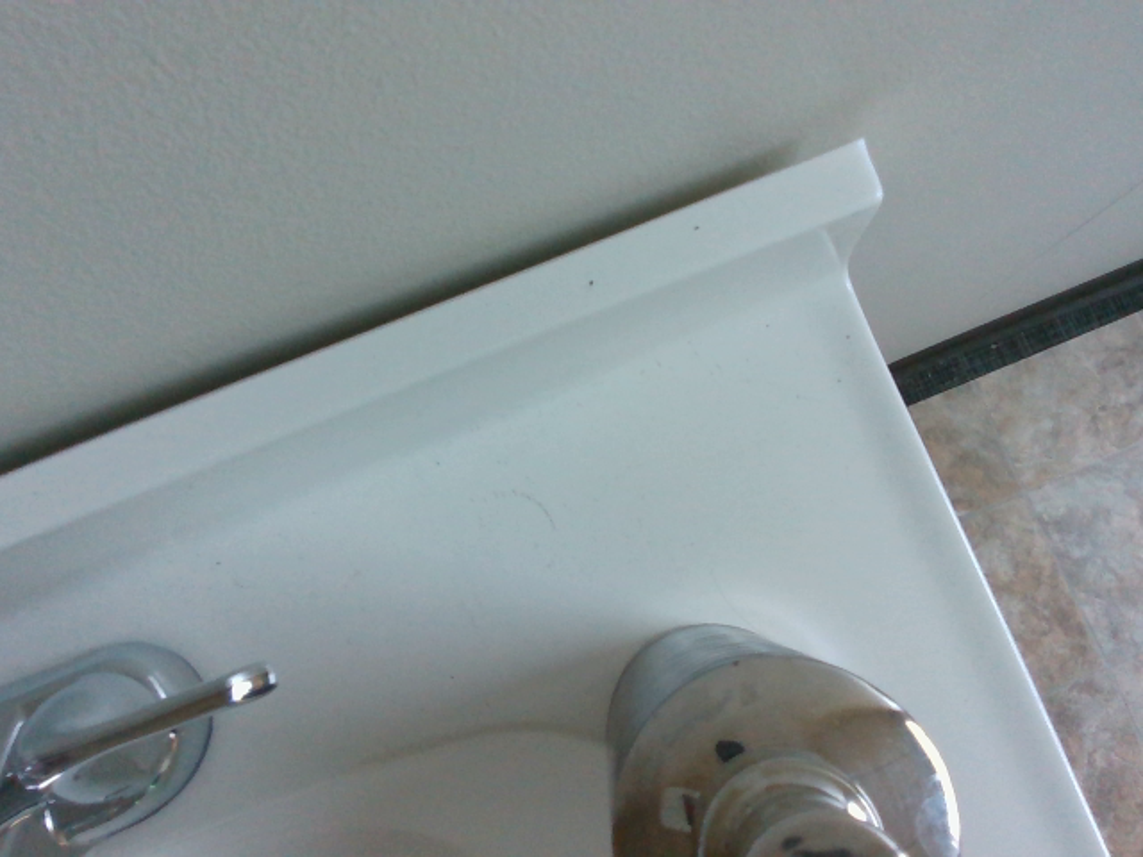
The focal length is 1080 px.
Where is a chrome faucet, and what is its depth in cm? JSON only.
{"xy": [109, 731], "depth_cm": 25.8}
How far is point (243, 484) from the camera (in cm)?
31.2
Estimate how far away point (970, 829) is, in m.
0.33
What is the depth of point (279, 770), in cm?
32.8
